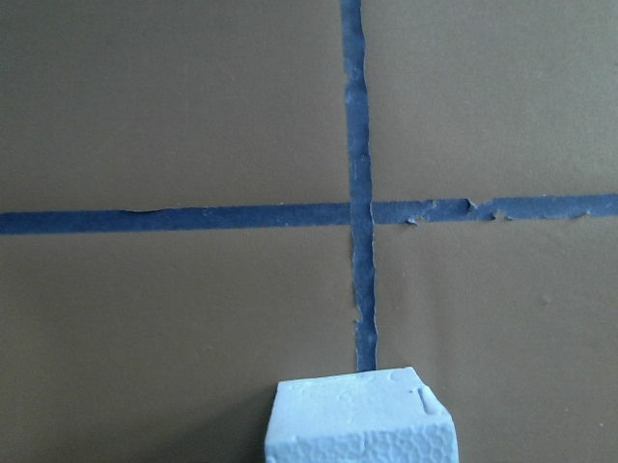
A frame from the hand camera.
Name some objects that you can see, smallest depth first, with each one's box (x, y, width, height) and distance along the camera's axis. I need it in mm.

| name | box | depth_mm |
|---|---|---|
| white foam block | [265, 368, 194, 95] | 146 |
| blue tape | [341, 0, 36, 371] | 196 |
| blue tape | [0, 204, 350, 30] | 196 |
| blue tape | [374, 194, 244, 31] | 196 |

